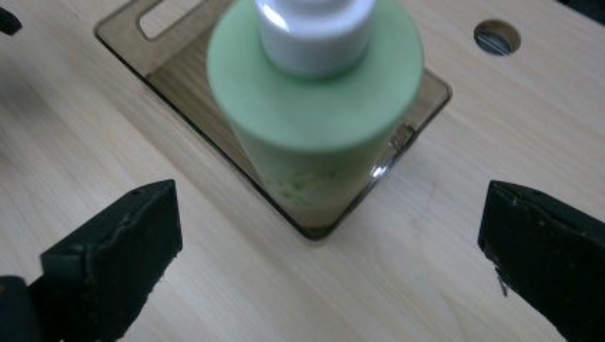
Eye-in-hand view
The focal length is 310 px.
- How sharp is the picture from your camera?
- It is rather soft and slightly blurry, especially on the nearest object.
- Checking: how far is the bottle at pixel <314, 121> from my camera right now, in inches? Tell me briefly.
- The distance between the lens and the bottle at pixel <314, 121> is 4.3 in.
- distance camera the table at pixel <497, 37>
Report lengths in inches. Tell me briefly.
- The table at pixel <497, 37> appears at a camera distance of 13.4 in.
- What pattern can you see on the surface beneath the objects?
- light wood grain
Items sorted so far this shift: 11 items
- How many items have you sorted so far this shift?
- 11 items
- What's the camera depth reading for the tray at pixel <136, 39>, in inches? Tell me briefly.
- From the lens, the tray at pixel <136, 39> is about 11.6 in away.
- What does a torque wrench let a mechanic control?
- how tightly a bolt is turned
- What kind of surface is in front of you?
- a pale wood-look tabletop
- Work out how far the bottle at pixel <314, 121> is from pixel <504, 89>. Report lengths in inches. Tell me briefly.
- The 3D distance between the bottle at pixel <314, 121> and pixel <504, 89> comes to 11.5 in.
